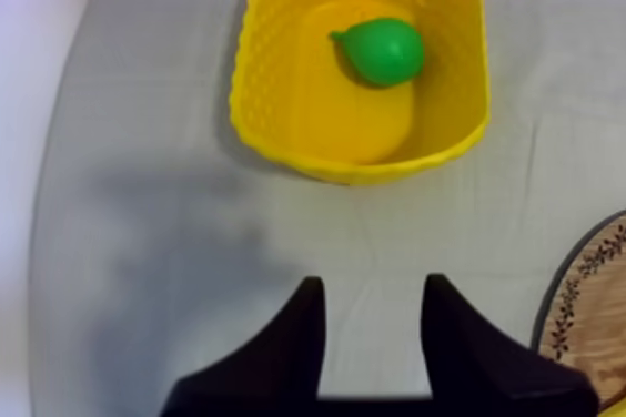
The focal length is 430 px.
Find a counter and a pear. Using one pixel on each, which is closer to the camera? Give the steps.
Counter: pixel (572, 133), depth ≈ 42.3 cm
Pear: pixel (381, 50), depth ≈ 36.4 cm
Depths: 36.4 < 42.3
Closer: pear
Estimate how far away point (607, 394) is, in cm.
38.5
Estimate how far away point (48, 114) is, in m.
0.402
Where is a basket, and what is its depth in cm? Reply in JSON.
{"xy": [327, 166], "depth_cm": 28.8}
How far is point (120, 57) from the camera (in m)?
0.412
